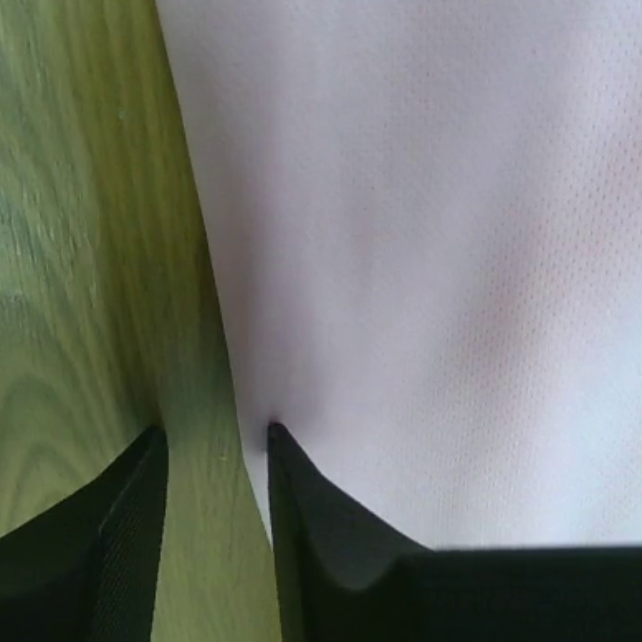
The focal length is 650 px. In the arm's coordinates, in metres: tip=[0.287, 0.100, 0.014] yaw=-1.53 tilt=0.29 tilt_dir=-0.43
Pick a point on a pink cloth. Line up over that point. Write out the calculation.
Pink cloth: pixel (479, 167)
Going straight down, the gripper lands at: (211, 427)
Offset right in the image: about 0.048 m
Offset up in the image: about 0.062 m
Image right, in the arm's axes = (cos(yaw), sin(yaw)) = (cos(-1.53), sin(-1.53)) = (0.041, -0.999)
Image up, in the arm's axes = (-sin(yaw), cos(yaw)) = (0.999, 0.041)
Move = offset right * image right + offset up * image up = 0.048 * (0.041, -0.999) + 0.062 * (0.999, 0.041) = (0.064, -0.045) m
New position = tip + move = (0.287, 0.100) + (0.064, -0.045) = (0.351, 0.055) m
Distance to move = sqrt(0.064^2 + (-0.045)^2) = 0.078 m
Lined up before the move (within 0.02 m)? 0.078 >= 0.02, so no
